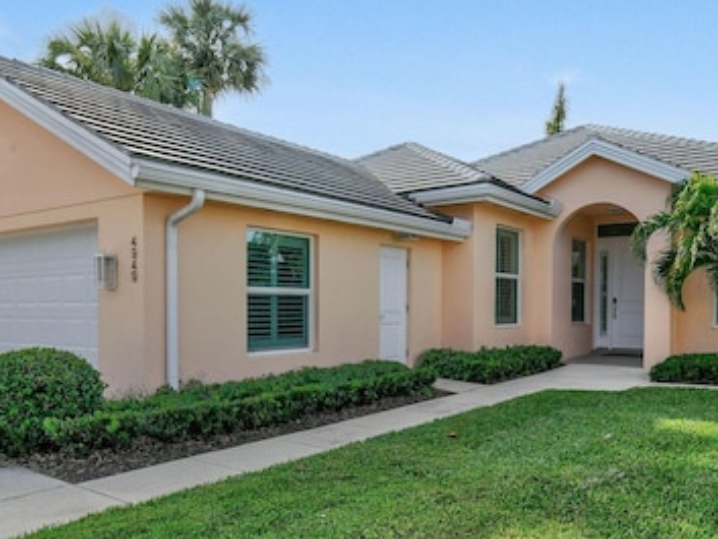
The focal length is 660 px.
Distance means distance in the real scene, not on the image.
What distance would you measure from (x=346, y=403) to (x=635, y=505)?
14.8 ft

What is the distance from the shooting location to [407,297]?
39.9 feet

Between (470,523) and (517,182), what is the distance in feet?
37.8

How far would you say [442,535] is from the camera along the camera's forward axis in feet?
12.5

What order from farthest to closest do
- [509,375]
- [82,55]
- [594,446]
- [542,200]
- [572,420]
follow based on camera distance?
[82,55], [542,200], [509,375], [572,420], [594,446]

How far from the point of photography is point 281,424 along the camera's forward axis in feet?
24.3

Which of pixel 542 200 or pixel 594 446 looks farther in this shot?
pixel 542 200

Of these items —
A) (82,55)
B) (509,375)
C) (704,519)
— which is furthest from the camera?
(82,55)

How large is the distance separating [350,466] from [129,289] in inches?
154

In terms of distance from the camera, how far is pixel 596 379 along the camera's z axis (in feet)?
37.3

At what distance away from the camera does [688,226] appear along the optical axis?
11032mm

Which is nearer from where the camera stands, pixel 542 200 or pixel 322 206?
pixel 322 206

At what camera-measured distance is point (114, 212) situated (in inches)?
323

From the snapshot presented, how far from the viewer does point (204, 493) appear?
4811 mm

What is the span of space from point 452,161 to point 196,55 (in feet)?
39.8

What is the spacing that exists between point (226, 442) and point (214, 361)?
205 cm

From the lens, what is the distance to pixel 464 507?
4.36 meters

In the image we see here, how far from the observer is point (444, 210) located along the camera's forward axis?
43.1 ft

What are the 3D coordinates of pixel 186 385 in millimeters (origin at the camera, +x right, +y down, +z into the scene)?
(-2159, 1455, 8050)

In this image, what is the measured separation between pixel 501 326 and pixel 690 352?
136 inches

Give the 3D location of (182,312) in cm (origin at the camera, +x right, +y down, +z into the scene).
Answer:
(-221, 55, 815)

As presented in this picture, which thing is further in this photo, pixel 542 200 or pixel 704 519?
pixel 542 200

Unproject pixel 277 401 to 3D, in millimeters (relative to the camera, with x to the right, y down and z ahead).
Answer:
(-936, 1521, 7394)
